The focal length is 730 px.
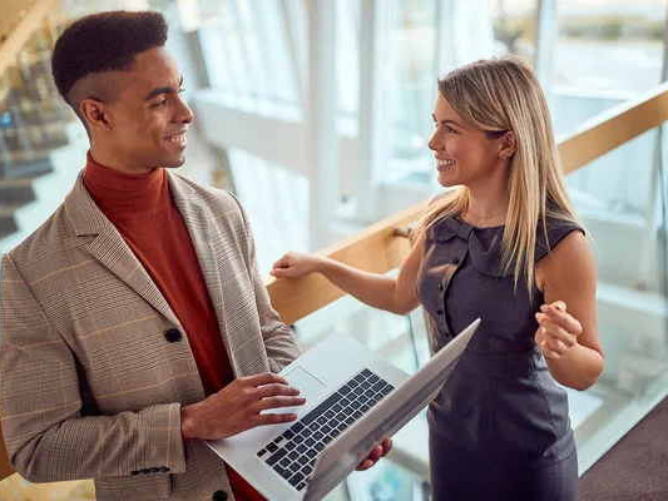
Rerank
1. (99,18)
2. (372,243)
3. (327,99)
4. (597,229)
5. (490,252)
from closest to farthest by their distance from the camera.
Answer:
(99,18) < (490,252) < (372,243) < (597,229) < (327,99)

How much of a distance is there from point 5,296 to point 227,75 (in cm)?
750

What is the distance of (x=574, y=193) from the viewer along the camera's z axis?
2.93 m

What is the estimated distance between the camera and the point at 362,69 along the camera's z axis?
5840mm

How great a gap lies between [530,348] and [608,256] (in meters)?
1.38

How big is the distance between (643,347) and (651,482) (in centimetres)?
65

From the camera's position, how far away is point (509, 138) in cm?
160

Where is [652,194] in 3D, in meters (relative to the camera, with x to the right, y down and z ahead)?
(1.34, -0.23, 3.08)

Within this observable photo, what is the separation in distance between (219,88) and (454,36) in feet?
12.7

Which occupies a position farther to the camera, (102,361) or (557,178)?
(557,178)

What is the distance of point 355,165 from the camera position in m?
6.58

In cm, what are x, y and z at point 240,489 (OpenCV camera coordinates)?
(-19, 49, 151)

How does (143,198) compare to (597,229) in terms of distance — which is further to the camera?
(597,229)

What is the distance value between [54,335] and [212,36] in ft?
24.7

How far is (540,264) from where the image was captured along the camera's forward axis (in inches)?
62.8

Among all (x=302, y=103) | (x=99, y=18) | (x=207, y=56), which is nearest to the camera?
(x=99, y=18)

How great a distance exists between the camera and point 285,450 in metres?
1.34

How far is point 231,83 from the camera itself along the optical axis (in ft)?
27.6

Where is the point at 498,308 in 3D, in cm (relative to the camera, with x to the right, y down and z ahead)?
(37, 13, 164)

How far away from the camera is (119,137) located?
130cm

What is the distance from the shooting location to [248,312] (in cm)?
149

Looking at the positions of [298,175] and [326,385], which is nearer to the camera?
[326,385]

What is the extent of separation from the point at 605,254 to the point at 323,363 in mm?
1755
